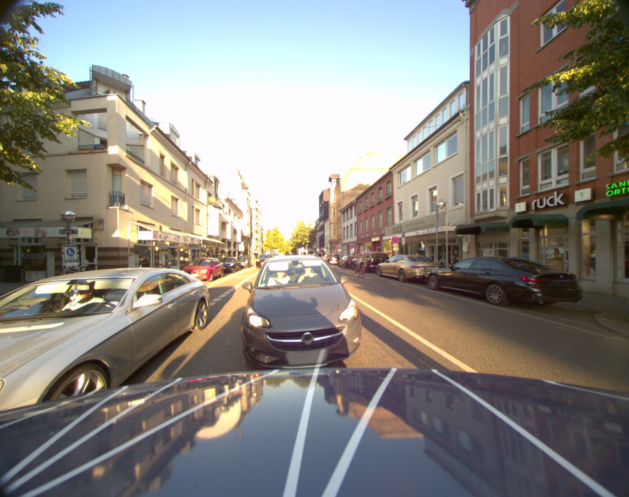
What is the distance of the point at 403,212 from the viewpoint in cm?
2093

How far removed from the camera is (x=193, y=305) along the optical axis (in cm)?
443

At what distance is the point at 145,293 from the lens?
3.32m

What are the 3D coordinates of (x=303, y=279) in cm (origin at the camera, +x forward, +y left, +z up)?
(483, 24, -65)

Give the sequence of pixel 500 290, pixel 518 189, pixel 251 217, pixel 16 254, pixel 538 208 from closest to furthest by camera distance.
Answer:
pixel 500 290 → pixel 538 208 → pixel 518 189 → pixel 16 254 → pixel 251 217

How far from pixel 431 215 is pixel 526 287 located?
1198 cm

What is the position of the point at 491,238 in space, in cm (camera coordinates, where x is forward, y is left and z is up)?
(1190, -929, 54)

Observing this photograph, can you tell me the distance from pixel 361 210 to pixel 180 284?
30953 millimetres

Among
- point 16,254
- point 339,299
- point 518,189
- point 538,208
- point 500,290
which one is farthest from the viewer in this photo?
point 16,254

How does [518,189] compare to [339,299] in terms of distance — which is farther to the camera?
[518,189]

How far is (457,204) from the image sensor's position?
47.9 ft

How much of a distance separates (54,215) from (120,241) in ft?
14.2

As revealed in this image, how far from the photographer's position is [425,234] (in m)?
15.5

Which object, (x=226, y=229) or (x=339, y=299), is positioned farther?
(x=226, y=229)

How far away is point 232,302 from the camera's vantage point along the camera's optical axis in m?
8.20

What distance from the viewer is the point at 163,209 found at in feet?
57.9

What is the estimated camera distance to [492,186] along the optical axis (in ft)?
37.3

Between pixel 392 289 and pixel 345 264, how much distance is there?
579 inches

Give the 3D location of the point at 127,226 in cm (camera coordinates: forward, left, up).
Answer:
(1365, 1102, 127)

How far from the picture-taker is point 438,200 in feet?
52.6

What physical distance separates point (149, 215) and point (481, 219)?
2044cm

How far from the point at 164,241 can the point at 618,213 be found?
2111 centimetres
